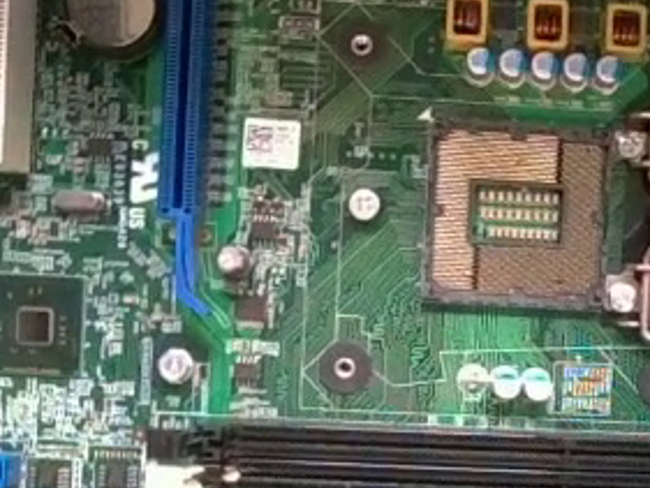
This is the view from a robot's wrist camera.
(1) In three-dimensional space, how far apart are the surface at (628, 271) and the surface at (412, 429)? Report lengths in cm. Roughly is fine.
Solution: 6 cm.
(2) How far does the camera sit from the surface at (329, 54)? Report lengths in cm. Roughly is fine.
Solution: 22 cm.
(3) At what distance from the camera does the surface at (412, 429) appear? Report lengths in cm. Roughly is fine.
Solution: 21 cm.
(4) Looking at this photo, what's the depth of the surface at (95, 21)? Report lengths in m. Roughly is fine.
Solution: 0.22 m.
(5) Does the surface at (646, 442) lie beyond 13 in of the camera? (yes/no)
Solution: No.
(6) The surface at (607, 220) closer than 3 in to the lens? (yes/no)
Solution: No.
